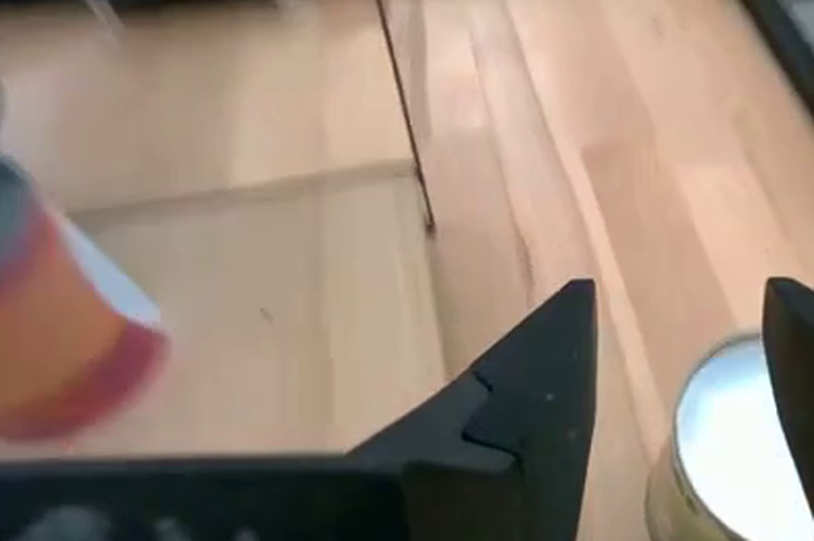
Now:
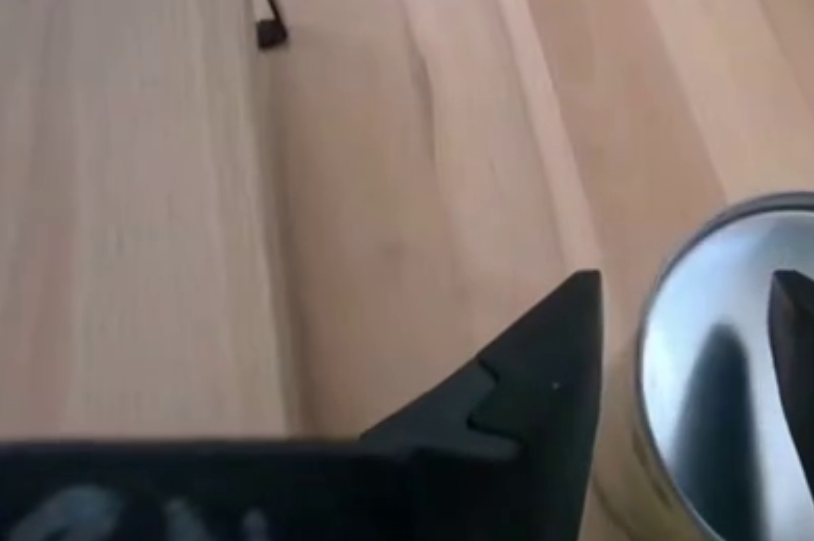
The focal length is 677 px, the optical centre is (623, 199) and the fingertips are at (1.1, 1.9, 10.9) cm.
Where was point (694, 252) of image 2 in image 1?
[714, 361]
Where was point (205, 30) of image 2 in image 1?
[399, 233]
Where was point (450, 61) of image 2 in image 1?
[543, 242]
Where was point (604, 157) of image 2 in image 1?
[651, 303]
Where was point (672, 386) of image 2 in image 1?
[704, 447]
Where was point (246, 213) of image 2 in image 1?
[431, 351]
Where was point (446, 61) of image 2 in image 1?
[540, 242]
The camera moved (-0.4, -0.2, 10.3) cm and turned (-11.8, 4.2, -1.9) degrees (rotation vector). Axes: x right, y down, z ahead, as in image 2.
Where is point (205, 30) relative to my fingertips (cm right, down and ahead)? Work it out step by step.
Match in image 1: (399, 233)
Lens distortion: small
Corrected for the turn = (399, 233) rotated by (11.8, -4.2, 1.9) degrees = (340, 83)
Disparity in x = 340 - 205 = 135 px
Pixels from centre = 340 - 623 = -283 px
Depth = (focal length × move right - pixels from centre × move ahead) / disparity = (677 × (-0.4) - (-283) × 10.3) / 135 = (-270.8 - (-2914.9)) / 135 = 2644.1 / 135 = 19.6 cm
Right of the camera ≈ -12.3 cm
Down from the camera ≈ -5.0 cm
Offset = (right, down, depth) - fingertips = (-12.3, -5.0, 19.6) - (1.1, 1.9, 10.9) = (-13.4, -6.9, 8.7) cm
Between the fingers? no
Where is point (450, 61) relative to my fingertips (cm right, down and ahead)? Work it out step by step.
Match in image 1: (543, 242)
Lens distortion: small
Corrected for the turn = (543, 242) rotated by (11.8, -4.2, 1.9) degrees = (492, 98)
Disparity in x = 492 - 450 = 42 px
Pixels from centre = 492 - 623 = -131 px
Depth = (focal length × move right - pixels from centre × move ahead) / disparity = (677 × (-0.4) - (-131) × 10.3) / 42 = (-270.8 - (-1349.3)) / 42 = 1078.5 / 42 = 25.7 cm
Right of the camera = (x - centre x) × depth / focal length = (450 - 623) × 25.7 / 677 = -6.6 cm
Down from the camera = (y - centre y) × depth / focal length = (61 - 199) × 25.7 / 677 = -5.2 cm
Offset = (right, down, depth) - fingertips = (-6.6, -5.2, 25.7) - (1.1, 1.9, 10.9) = (-7.7, -7.1, 14.8) cm
Between the fingers? no
